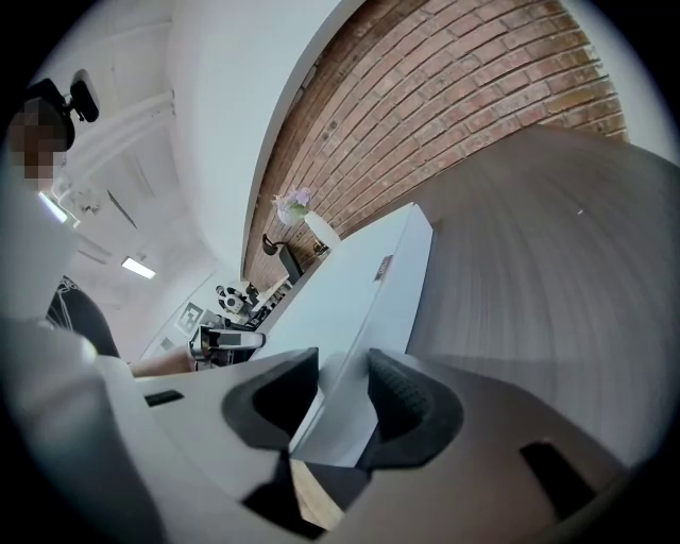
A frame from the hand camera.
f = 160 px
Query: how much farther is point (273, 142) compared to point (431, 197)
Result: About 31.7 cm
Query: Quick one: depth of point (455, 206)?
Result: About 26.5 cm
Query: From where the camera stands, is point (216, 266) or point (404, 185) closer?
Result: Point (404, 185)
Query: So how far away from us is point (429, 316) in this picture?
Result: About 15.1 cm
